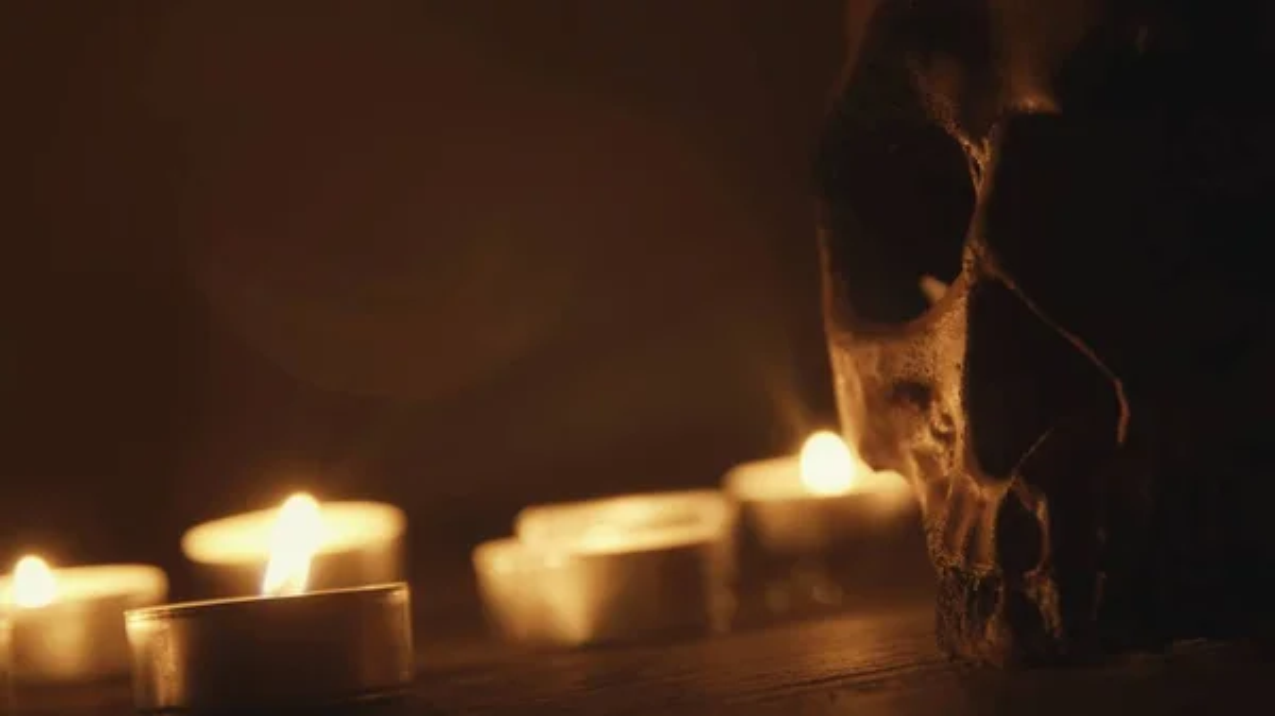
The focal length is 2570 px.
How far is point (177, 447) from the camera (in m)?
0.514
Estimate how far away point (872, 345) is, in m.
0.359
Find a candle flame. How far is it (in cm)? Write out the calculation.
Location: (294, 547)
Opposite edges: (279, 595), (307, 496)
Size in the image = sqrt((307 - 279)^2 + (595 - 496)^2) = 103 px
True size ≈ 1.5 cm
Depth = focal length * true size / size in the image = 2570 * 1.5 / 103 = 37.4 cm
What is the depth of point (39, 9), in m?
0.500
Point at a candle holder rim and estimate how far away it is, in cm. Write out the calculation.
Location: (253, 600)
Opposite edges: (124, 615), (409, 585)
Size in the image = sqrt((409 - 124)^2 + (615 - 585)^2) = 287 px
True size ≈ 3.7 cm
Depth = focal length * true size / size in the image = 2570 * 3.7 / 287 = 33.1 cm
